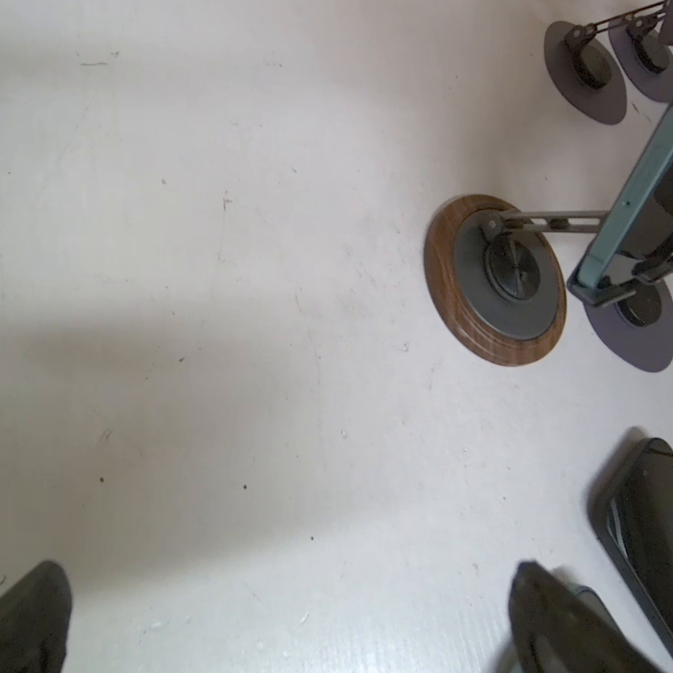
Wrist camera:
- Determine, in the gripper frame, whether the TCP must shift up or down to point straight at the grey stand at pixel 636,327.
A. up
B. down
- B. down
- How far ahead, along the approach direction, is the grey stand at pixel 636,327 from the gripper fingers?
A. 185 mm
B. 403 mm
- A. 185 mm
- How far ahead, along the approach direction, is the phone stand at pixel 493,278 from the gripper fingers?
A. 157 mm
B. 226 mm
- A. 157 mm
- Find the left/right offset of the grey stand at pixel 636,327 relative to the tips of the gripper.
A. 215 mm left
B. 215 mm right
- B. 215 mm right
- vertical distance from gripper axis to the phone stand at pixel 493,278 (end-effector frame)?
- 8 mm up
